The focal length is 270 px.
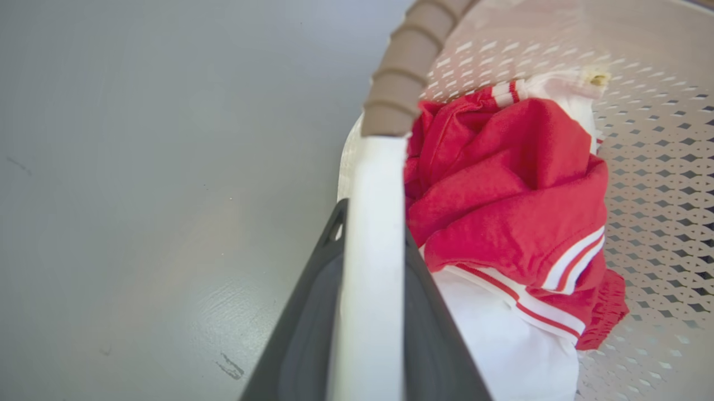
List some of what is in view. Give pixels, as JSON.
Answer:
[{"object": "white bar", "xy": [372, 234]}]

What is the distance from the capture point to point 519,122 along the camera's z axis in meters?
0.14

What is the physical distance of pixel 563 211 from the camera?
0.12 m
